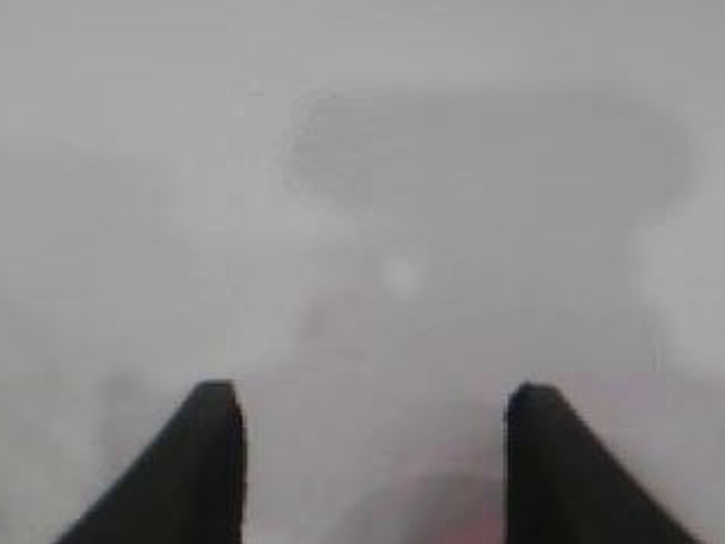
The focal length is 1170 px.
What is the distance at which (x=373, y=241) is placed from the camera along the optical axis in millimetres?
238

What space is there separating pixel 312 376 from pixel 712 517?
83mm

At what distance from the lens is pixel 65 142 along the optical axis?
0.25 m

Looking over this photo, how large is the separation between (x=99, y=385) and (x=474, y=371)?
3.08 inches

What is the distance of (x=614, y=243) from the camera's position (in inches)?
9.11

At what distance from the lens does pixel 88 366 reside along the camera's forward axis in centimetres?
25.0

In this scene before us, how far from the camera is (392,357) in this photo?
0.24 meters

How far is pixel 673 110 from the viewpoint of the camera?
0.737 ft

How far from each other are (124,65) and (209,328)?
0.188 feet

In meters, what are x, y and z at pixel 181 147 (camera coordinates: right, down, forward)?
(-0.037, -0.026, 0.241)

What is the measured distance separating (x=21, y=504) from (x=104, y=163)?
73mm

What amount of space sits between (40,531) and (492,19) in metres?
0.14

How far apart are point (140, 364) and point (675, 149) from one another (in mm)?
117

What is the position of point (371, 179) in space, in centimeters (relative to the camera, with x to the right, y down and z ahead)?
(0.2, -1.9, 23.7)

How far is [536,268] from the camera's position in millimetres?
234

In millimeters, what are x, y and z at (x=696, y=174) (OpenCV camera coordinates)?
(65, -19, 227)

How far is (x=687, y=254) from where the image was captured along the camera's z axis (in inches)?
9.07

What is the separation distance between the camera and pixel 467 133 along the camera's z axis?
23.2cm
